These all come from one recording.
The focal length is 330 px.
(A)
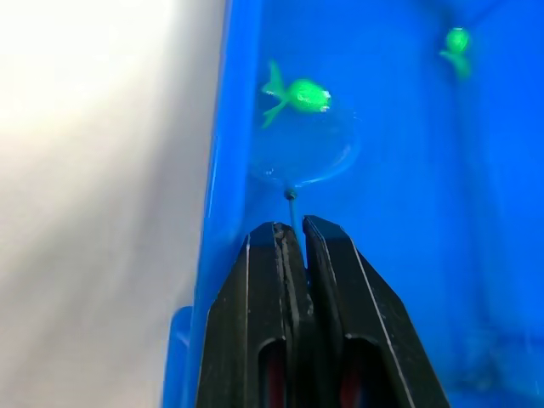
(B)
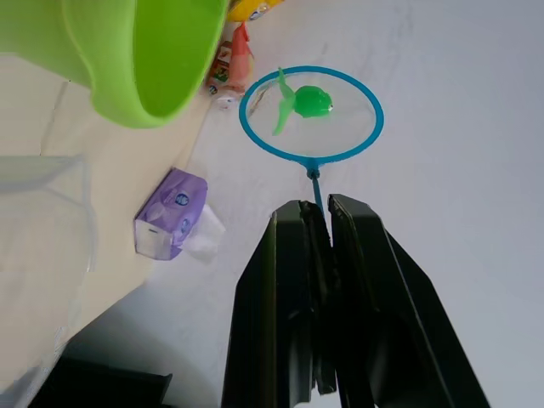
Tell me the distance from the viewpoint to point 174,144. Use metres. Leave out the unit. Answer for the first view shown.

0.152

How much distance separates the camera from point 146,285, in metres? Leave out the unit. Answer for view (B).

0.657

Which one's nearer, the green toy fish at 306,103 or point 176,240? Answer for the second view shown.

green toy fish at 306,103

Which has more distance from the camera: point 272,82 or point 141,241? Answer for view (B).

point 141,241

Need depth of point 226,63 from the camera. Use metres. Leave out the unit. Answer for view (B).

0.437

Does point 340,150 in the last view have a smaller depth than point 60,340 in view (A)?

No

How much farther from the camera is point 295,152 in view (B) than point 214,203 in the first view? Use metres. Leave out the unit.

0.074

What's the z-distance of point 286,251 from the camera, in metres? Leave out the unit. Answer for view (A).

0.073

